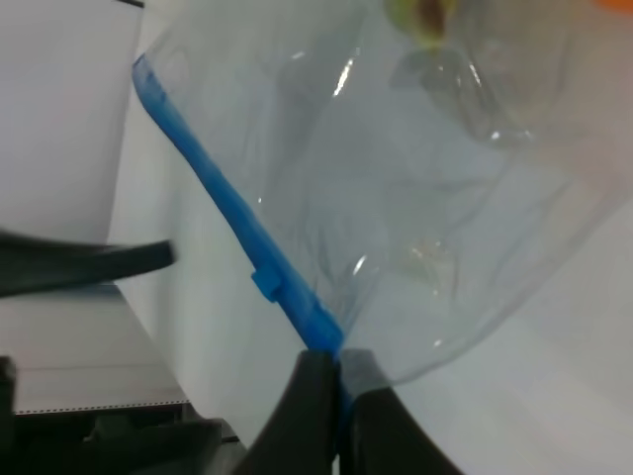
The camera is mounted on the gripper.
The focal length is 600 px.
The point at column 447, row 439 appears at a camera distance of 10.2in.
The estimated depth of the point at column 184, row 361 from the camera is 20.3in.
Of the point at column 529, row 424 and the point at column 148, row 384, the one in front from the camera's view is the point at column 529, row 424.
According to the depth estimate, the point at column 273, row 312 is 15.6in from the camera.
